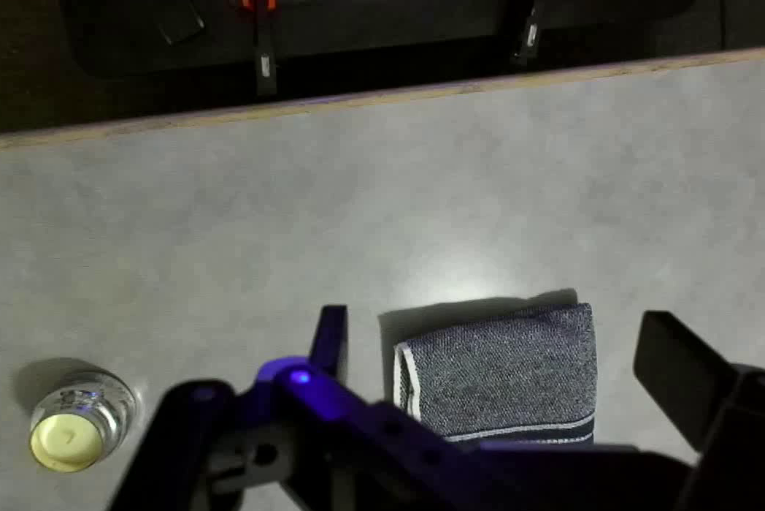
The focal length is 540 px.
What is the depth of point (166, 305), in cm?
50.6
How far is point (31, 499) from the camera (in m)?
0.53
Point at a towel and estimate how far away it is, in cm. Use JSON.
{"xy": [497, 373], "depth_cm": 53.3}
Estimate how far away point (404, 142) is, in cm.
50.5
